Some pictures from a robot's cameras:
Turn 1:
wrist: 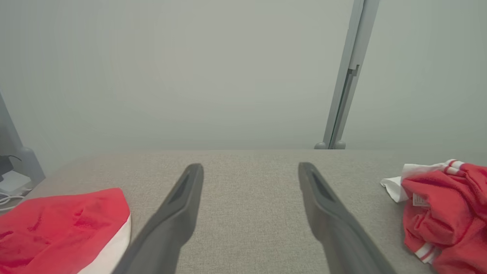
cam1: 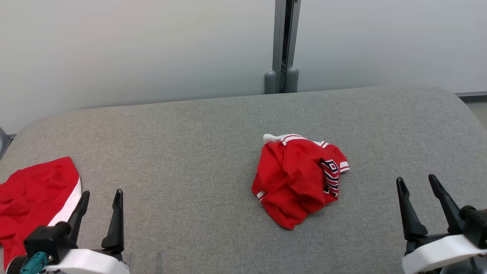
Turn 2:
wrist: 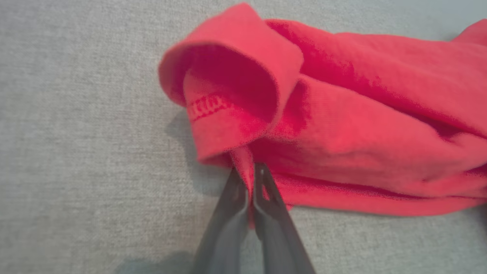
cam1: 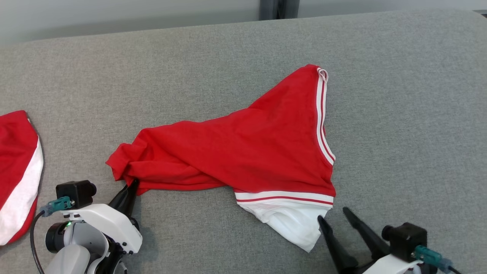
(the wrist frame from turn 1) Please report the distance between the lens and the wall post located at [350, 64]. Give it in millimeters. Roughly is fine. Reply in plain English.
The wall post located at [350, 64] sits 727 mm from the camera.
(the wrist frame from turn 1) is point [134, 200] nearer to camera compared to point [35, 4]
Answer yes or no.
yes
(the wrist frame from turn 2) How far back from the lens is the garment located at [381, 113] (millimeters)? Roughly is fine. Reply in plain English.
The distance between the lens and the garment located at [381, 113] is 98 mm.
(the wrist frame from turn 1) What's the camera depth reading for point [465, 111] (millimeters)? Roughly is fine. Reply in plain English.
Relative to the camera, point [465, 111] sits at a depth of 811 mm.
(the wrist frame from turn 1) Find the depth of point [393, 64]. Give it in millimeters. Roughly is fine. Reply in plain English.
Looking through the camera, point [393, 64] is about 728 mm away.
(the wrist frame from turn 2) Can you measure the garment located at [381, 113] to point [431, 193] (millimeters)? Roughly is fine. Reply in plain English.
The distance of the garment located at [381, 113] from point [431, 193] is about 60 mm.
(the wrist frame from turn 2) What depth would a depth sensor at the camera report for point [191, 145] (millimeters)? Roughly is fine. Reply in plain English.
Point [191, 145] lies at roughly 109 mm from the camera.
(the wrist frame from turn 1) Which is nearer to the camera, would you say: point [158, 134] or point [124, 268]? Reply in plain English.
Between point [124, 268] and point [158, 134], the nearer to the camera turns out to be point [124, 268].
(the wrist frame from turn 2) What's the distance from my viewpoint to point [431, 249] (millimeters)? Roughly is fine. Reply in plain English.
The image puts point [431, 249] at a depth of 119 mm.
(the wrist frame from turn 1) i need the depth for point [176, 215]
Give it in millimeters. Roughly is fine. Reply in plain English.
The image puts point [176, 215] at a depth of 76 mm.
